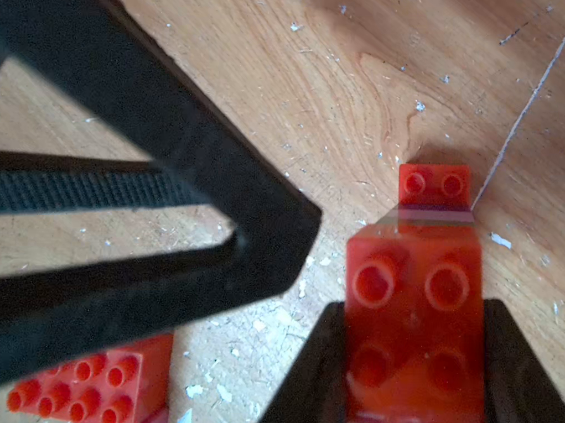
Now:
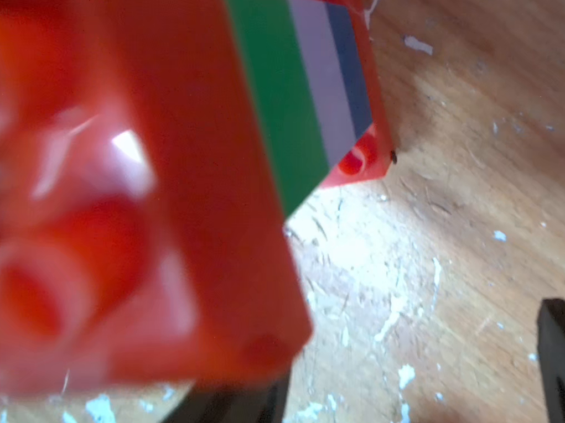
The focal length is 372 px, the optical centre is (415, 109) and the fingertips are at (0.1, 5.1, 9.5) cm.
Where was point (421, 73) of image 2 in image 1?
[502, 261]
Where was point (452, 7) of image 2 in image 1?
[525, 216]
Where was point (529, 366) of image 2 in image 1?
out of view
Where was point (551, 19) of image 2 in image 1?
out of view
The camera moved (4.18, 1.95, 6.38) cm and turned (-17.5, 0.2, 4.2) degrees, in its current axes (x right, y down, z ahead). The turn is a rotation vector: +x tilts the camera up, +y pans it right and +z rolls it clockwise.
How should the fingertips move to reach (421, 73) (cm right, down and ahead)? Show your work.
In image 1: (502, 261)
Lens distortion: small
With the camera's turn undone = (502, 261) rotated by (17.5, -0.2, -4.2) degrees = (501, 134)
Disparity in x = 501 − 421 = 80 px
Pixels from centre = 501 − 415 = 86 px
Depth = (focal length × move right − pixels from centre × move ahead) / disparity = (372 × 4.18 − 86 × 6.38) / 80 = (1554.96 − 548.68) / 80 = 1006.28 / 80 = 12.6 cm
Right of the camera = (x − centre x) × depth / focal length = (421 − 415) × 12.6 / 372 = 0.2 cm
Down from the camera = (y − centre y) × depth / focal length = (73 − 109) × 12.6 / 372 = -1.2 cm
From the fingertips = (right, down, depth) − fingertips = (0.2, -1.2, 12.6) − (0.1, 5.1, 9.5) = (0.1, -6.3, 3.1) cm
Is that point where the fingertips would close? no
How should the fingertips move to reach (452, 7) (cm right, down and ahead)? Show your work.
In image 1: (525, 216)
Lens distortion: small, but non-square pixels can throw off triangulation
Depth ≈ 12.2 cm
Right of the camera ≈ 1.2 cm
Down from the camera ≈ -3.1 cm
From the fingertips = (right, down, depth) − fingertips = (1.2, -3.1, 12.2) − (0.1, 5.1, 9.5) = (1.1, -8.2, 2.7) cm
Is that point where the fingertips would close? no
